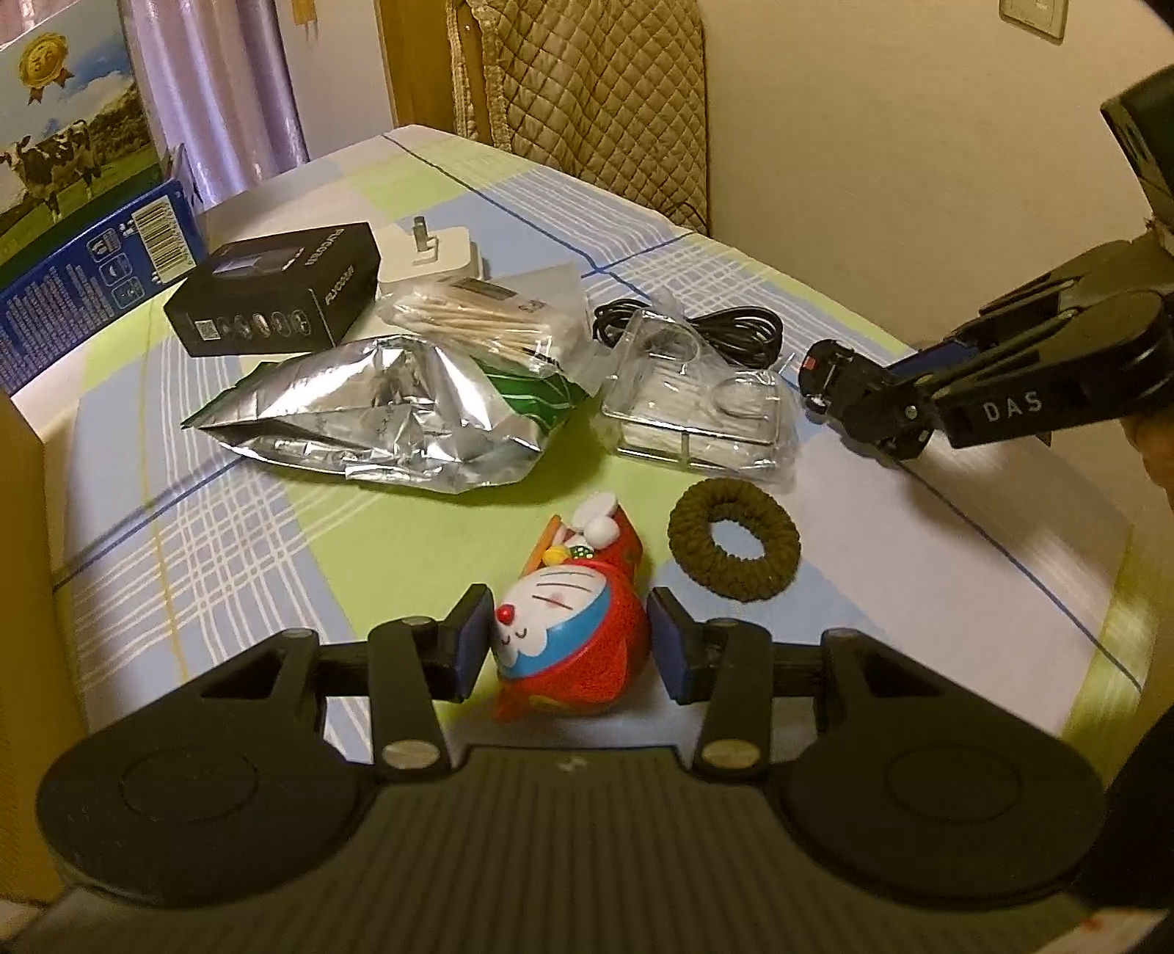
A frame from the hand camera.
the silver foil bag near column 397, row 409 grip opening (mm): 61
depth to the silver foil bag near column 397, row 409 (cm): 21
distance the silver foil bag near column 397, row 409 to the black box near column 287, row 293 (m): 0.12
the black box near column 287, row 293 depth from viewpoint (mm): 256
